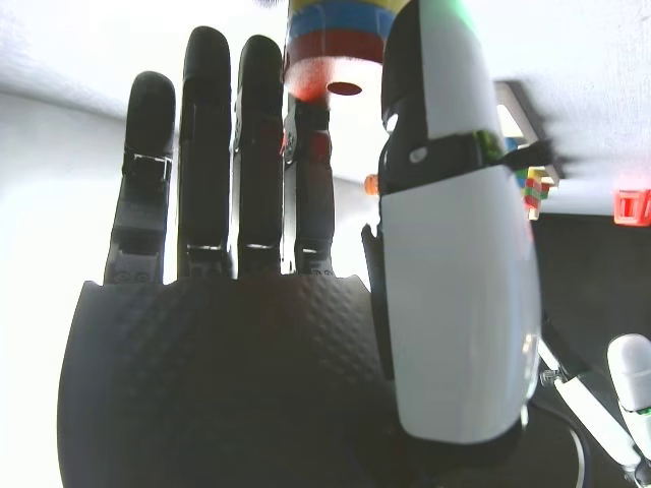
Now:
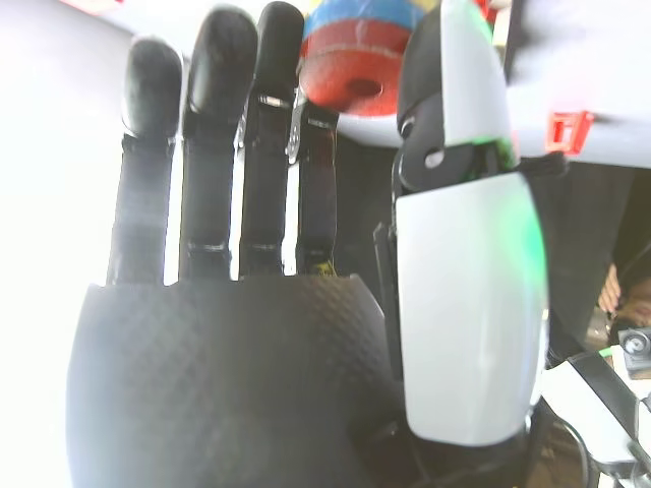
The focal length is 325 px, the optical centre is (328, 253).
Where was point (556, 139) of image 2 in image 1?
[626, 214]
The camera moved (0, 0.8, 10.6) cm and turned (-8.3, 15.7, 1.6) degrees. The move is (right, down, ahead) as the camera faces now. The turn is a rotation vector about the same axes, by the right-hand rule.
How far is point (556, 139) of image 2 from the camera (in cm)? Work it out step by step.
In image 1: (626, 214)
Lens distortion: too large to triangulate
Estimated depth ≈ 34.8 cm
